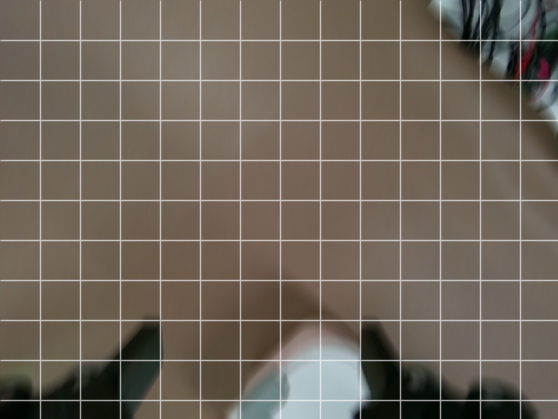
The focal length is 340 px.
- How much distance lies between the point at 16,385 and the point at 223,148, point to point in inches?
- Approx. 18.1 inches.
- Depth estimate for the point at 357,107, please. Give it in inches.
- Approx. 20.7 inches.
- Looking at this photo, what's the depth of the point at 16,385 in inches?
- Approx. 4.0 inches.
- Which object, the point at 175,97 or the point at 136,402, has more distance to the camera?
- The point at 175,97.
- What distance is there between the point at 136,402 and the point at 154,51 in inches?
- Approx. 21.2 inches.
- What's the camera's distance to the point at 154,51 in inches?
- Approx. 20.8 inches.
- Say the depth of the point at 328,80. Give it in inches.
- Approx. 20.6 inches.
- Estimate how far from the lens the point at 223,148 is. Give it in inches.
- Approx. 21.0 inches.
